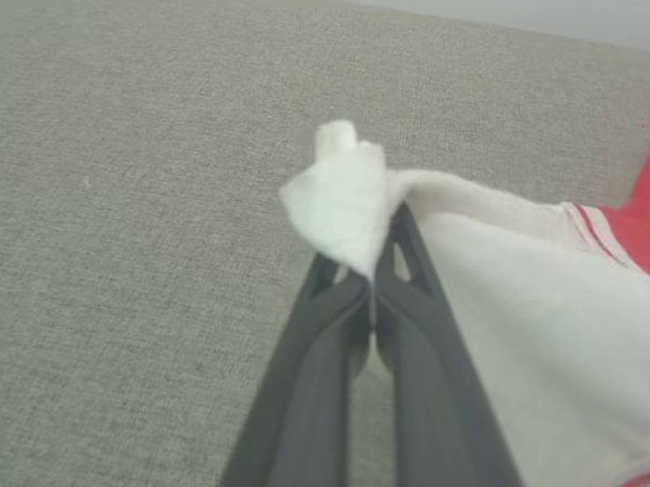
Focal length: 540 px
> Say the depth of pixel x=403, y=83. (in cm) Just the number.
30.9
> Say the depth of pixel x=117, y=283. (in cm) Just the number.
21.6
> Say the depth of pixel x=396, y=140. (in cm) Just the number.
26.9
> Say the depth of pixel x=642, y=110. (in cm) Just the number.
29.9
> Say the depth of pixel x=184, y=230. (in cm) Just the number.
23.1
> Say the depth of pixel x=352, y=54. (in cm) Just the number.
33.5
